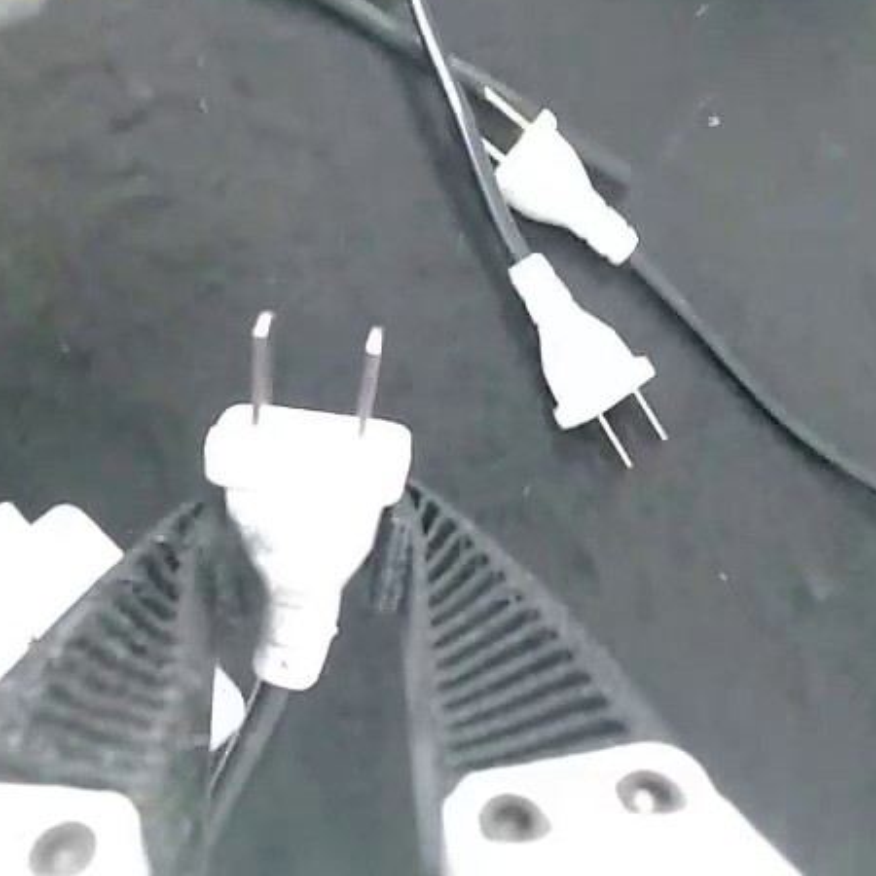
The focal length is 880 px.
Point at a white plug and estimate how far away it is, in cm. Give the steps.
Location: (544, 180)
Opposite edges: (512, 205), (579, 158)
Span in the image = √((579 − 512)² + (205 − 158)²) = 82 px
Physical span ≈ 2.0 cm
Depth = focal length × physical span / span in the image = 880 × 2.0 / 82 = 21.5 cm
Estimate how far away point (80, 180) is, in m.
0.186
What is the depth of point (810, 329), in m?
0.241
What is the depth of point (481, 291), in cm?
21.1
